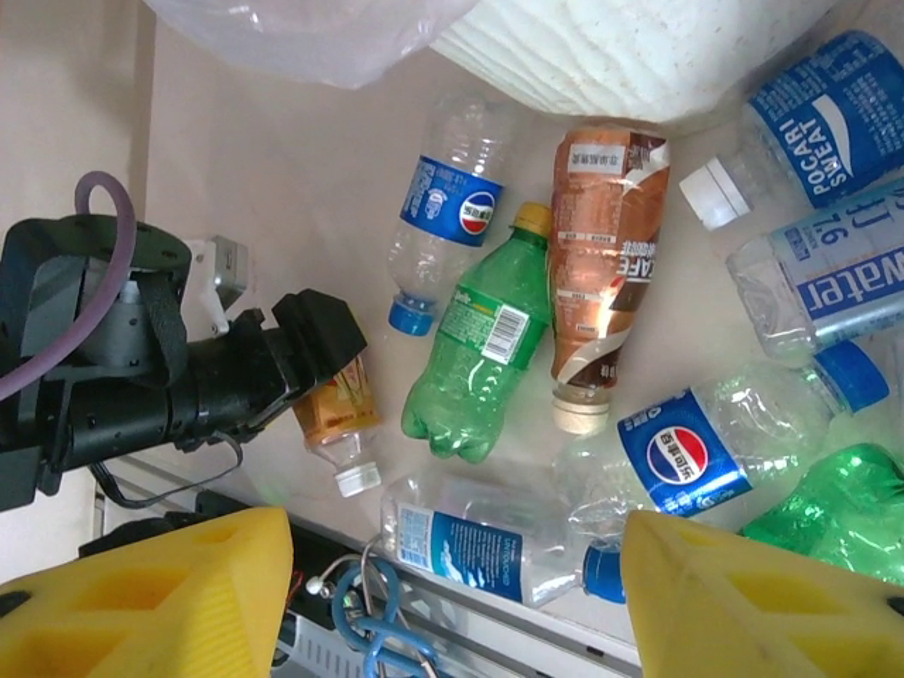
Rotating the picture 90 degrees counterclockwise, which would sit farther left, the orange bottle located at (336, 410) or the blue label located at (480, 544)?

The orange bottle.

In a pixel editor, which arrow, right or left, would you hold to drag a marker placed on the blue label located at (480, 544) over to the orange bottle located at (336, 410)?

Left.

Compared with the blue label located at (480, 544), which side edge of the frame is the orange bottle located at (336, 410) farther from, left or right?

Right.

